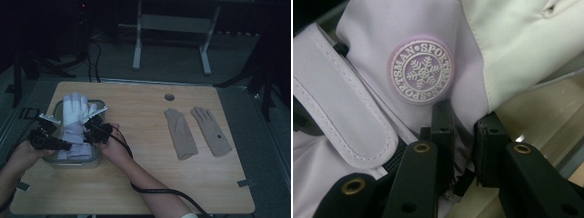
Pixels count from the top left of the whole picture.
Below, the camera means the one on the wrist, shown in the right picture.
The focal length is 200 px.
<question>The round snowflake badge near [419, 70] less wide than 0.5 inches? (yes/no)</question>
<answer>no</answer>
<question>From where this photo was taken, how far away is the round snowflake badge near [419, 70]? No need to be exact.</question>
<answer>8 centimetres</answer>
